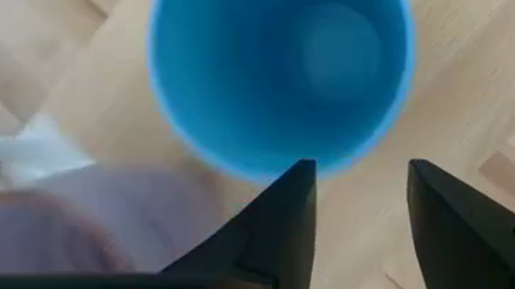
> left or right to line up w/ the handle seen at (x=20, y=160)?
Pretty sure it's left.
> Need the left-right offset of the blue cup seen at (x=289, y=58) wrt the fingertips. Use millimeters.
29 mm left.
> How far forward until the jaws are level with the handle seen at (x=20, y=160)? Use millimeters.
93 mm or so.
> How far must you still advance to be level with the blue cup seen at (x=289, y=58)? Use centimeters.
Approximately 12.7 cm.
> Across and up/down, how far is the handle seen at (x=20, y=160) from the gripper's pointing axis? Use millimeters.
The gripper should go 154 mm left and 45 mm down.
